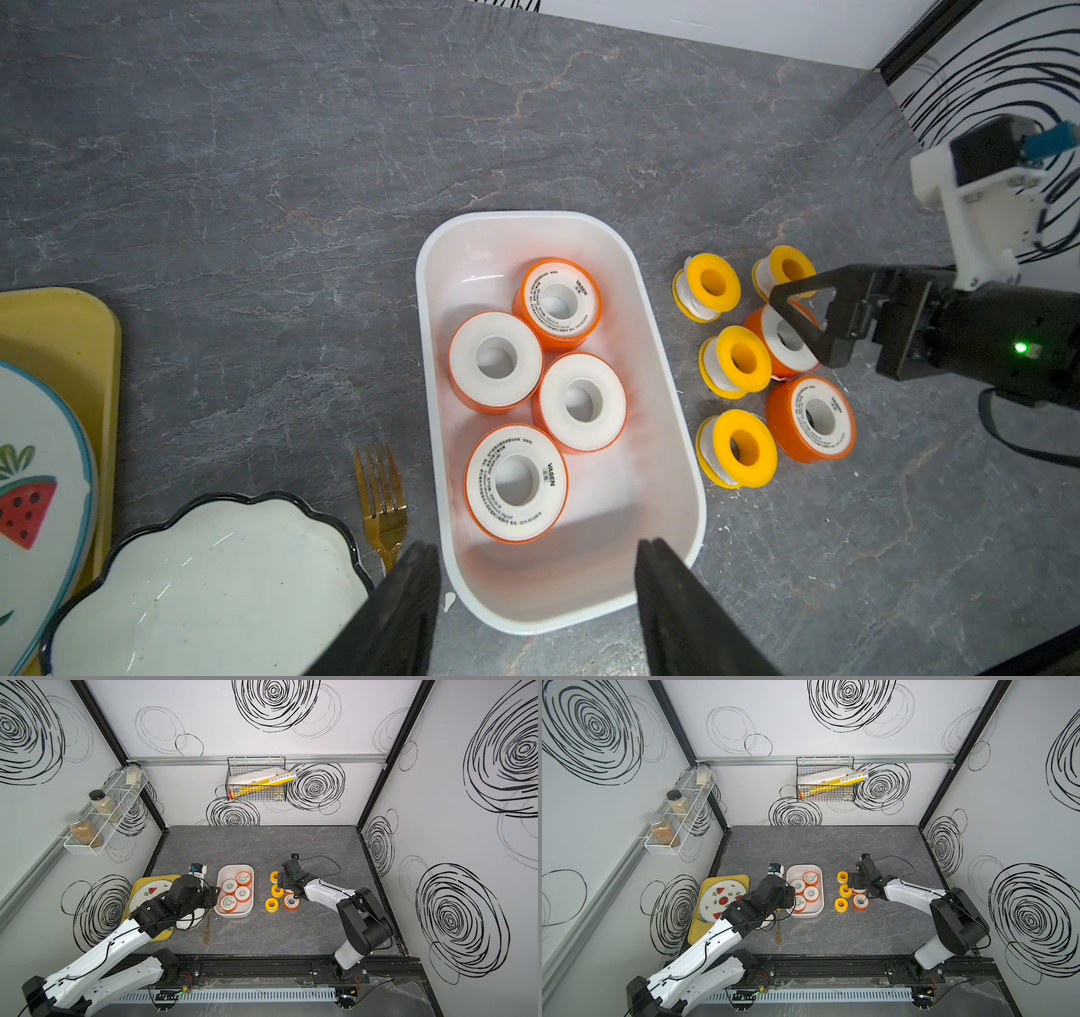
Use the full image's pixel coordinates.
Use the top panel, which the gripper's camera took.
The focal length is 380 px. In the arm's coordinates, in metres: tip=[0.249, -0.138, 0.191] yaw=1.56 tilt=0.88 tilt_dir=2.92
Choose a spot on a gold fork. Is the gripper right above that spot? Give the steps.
Gold fork: pixel (382, 502)
Spot straight below the gripper: (473, 525)
Error right in the picture ≈ -0.059 m
Error up in the picture ≈ 0.012 m
Picture right, in the arm's axes = (cos(yaw), sin(yaw)) = (cos(1.56), sin(1.56)) = (0.011, 1.000)
Picture up, in the arm's axes = (-sin(yaw), cos(yaw)) = (-1.000, 0.011)
Move = error right × picture right + error up × picture up = -0.059 × (0.011, 1.000) + 0.012 × (-1.000, 0.011) = (-0.013, -0.059) m
Target = tip + move = (0.249, -0.138) + (-0.013, -0.059) = (0.236, -0.197) m
Distance to move = √((-0.013)² + (-0.059)²) = 0.060 m
Lined up (within 0.02 m)? 0.060 ≥ 0.02, so no
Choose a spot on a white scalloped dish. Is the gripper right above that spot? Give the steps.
White scalloped dish: pixel (205, 585)
Spot straight below the gripper: (473, 525)
Error right in the picture ≈ -0.148 m
Error up in the picture ≈ -0.029 m
Picture right, in the arm's axes = (cos(yaw), sin(yaw)) = (cos(1.56), sin(1.56)) = (0.011, 1.000)
Picture up, in the arm's axes = (-sin(yaw), cos(yaw)) = (-1.000, 0.011)
Move = error right × picture right + error up × picture up = -0.148 × (0.011, 1.000) + (-0.029) × (-1.000, 0.011) = (0.027, -0.148) m
Target = tip + move = (0.249, -0.138) + (0.027, -0.148) = (0.276, -0.286) m
Distance to move = √(0.027² + (-0.148)²) = 0.150 m
Lined up (within 0.02 m)? 0.150 ≥ 0.02, so no
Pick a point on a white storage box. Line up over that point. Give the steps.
White storage box: pixel (428, 364)
Spot straight below the gripper: (473, 525)
Error right in the picture ≈ -0.036 m
Error up in the picture ≈ 0.084 m
Picture right, in the arm's axes = (cos(yaw), sin(yaw)) = (cos(1.56), sin(1.56)) = (0.011, 1.000)
Picture up, in the arm's axes = (-sin(yaw), cos(yaw)) = (-1.000, 0.011)
Move = error right × picture right + error up × picture up = -0.036 × (0.011, 1.000) + 0.084 × (-1.000, 0.011) = (-0.084, -0.035) m
Target = tip + move = (0.249, -0.138) + (-0.084, -0.035) = (0.165, -0.173) m
Distance to move = √((-0.084)² + (-0.035)²) = 0.091 m
Lined up before the move (within 0.02 m)? 0.091 ≥ 0.02, so no
